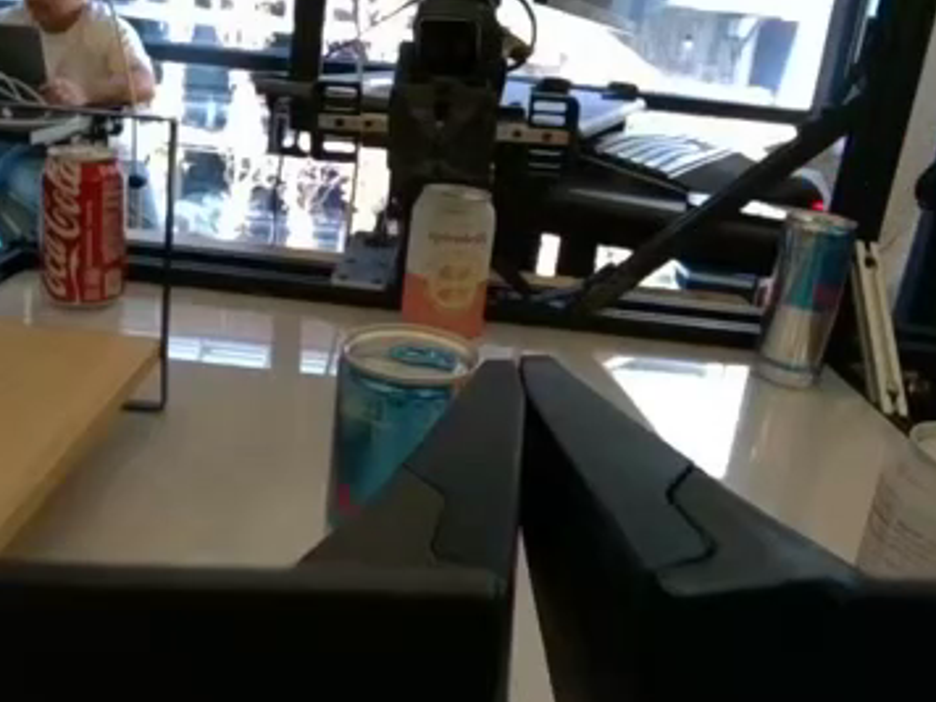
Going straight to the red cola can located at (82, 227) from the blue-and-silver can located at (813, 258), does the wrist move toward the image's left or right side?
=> left
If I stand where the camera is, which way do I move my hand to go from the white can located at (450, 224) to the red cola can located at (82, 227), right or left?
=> left
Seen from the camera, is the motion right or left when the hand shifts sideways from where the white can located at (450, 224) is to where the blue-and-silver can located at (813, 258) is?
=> right
